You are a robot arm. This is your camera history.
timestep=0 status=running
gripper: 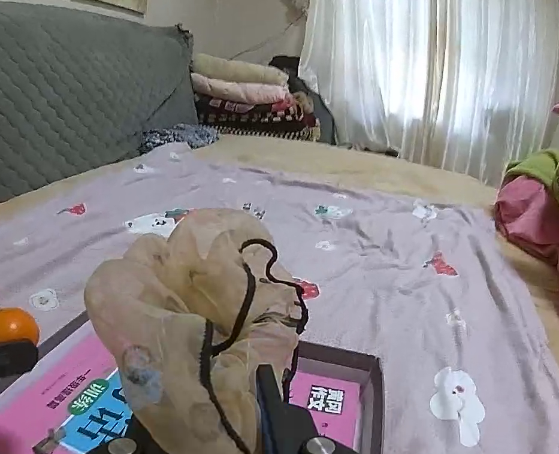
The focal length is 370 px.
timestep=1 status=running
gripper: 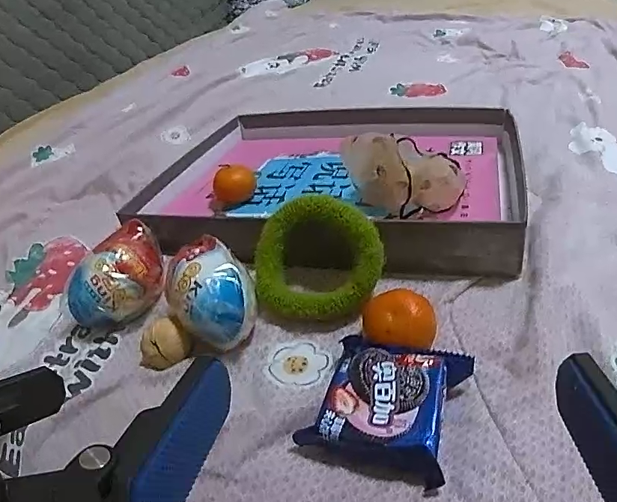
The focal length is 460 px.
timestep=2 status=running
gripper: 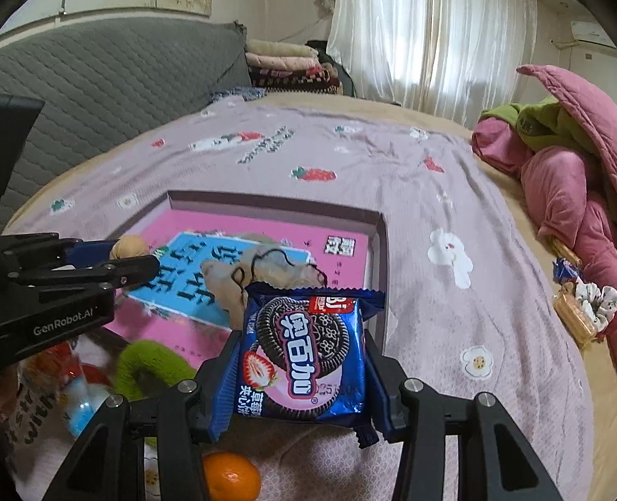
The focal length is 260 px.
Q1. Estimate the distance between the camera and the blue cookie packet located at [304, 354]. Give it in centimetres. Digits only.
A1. 9.4

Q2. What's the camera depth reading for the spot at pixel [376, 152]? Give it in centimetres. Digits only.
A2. 54.5

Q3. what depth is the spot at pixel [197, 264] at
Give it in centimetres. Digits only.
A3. 24.8

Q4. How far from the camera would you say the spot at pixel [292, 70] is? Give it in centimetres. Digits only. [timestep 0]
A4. 258.4

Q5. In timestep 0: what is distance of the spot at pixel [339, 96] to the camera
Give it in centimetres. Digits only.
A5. 259.7

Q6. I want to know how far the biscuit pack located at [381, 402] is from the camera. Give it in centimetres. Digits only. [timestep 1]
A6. 19.4

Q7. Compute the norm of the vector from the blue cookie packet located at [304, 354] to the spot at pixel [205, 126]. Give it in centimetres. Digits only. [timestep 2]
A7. 76.5

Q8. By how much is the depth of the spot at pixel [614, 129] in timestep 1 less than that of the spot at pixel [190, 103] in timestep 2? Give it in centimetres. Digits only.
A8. 61.8

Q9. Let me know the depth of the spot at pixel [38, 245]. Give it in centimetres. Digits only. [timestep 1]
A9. 38.9

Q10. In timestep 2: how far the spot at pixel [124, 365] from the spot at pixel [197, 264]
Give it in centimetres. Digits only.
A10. 14.3

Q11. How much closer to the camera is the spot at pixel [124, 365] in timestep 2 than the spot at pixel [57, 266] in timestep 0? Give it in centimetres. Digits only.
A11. 33.9

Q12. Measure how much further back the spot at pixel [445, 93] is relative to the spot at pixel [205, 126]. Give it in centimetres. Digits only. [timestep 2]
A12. 133.5

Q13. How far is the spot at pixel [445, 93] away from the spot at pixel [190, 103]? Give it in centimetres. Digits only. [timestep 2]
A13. 237.2

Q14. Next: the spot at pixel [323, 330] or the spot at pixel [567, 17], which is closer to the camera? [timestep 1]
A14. spot at pixel [323, 330]

